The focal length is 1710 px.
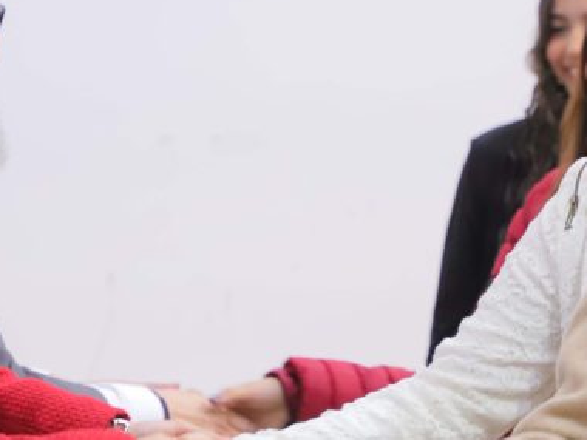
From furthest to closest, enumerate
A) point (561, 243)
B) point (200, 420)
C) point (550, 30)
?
1. point (550, 30)
2. point (200, 420)
3. point (561, 243)

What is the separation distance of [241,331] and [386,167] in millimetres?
562

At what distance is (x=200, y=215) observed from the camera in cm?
434

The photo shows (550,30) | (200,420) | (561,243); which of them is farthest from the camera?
(550,30)

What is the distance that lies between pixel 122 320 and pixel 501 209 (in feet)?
3.56

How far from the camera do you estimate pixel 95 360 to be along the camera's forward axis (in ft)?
14.1

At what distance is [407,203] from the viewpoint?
4417 millimetres

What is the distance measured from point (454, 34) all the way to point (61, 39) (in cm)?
101

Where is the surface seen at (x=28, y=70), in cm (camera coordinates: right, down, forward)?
(-66, -38, 427)

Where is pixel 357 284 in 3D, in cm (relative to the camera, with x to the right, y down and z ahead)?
(16, 17, 440)

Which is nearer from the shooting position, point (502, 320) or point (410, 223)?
point (502, 320)

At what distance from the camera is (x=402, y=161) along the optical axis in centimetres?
441

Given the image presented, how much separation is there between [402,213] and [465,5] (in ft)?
1.83

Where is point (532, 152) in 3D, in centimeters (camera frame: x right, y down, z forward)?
(51, -15, 372)

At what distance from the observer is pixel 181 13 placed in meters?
4.33

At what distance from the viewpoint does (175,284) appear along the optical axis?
434cm

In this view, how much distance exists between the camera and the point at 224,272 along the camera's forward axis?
14.3ft

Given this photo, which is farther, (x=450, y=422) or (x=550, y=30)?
(x=550, y=30)

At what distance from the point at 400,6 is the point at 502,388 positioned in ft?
7.83

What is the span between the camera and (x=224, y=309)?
4354 mm

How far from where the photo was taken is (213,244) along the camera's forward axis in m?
4.35

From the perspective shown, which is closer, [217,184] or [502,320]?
[502,320]

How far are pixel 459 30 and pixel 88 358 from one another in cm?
127
